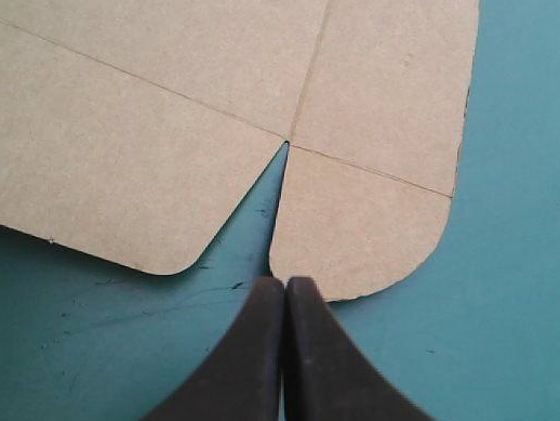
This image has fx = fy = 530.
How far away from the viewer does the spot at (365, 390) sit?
78 mm.
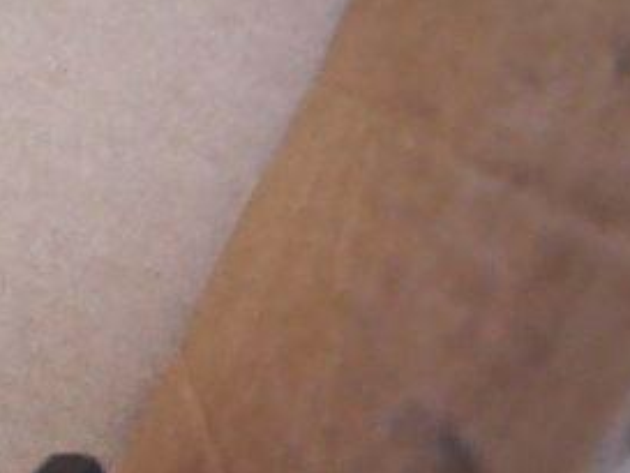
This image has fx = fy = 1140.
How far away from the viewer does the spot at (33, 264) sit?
162 mm.
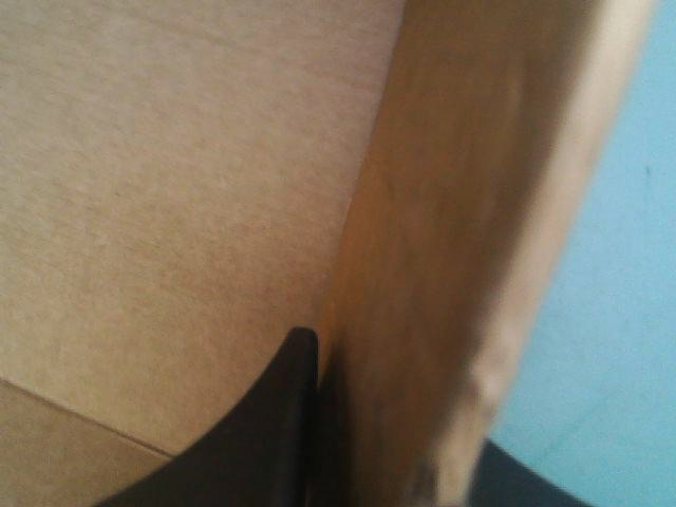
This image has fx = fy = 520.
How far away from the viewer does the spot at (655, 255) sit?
196 mm.
